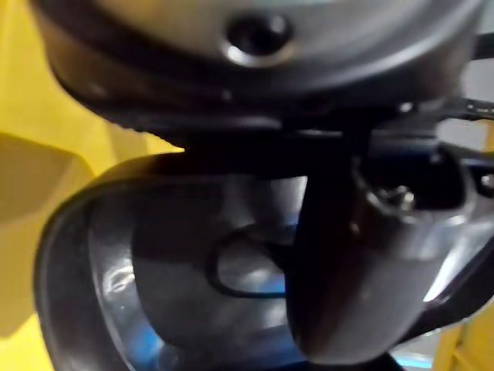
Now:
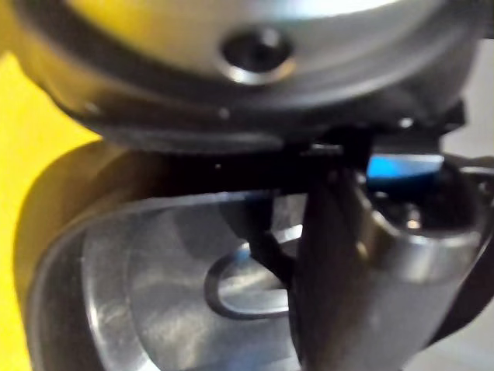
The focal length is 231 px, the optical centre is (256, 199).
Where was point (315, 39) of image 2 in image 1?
moved
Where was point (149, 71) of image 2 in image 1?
moved
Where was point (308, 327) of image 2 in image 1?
on the gripper
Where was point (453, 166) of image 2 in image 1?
on the gripper
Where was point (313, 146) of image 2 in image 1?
on the gripper
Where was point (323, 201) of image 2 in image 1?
on the gripper
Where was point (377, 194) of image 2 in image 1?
on the gripper
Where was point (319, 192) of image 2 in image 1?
on the gripper
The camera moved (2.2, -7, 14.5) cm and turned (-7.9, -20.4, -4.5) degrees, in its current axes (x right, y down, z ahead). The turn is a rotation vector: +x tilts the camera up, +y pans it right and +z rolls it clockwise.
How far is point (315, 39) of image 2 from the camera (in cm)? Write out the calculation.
In image 1: it moved, so can't triangulate
Estimated depth ≈ 4.1 cm
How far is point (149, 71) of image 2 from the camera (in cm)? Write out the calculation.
In image 1: it moved, so can't triangulate
Estimated depth ≈ 4.5 cm
